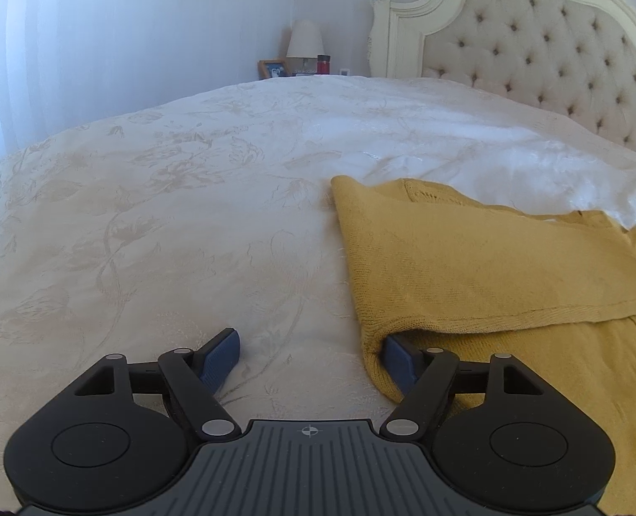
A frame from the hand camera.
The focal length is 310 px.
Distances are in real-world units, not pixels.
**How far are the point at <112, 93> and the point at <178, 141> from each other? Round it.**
38 inches

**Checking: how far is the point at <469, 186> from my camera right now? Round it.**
12 inches

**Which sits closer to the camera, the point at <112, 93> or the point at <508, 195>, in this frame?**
the point at <508, 195>

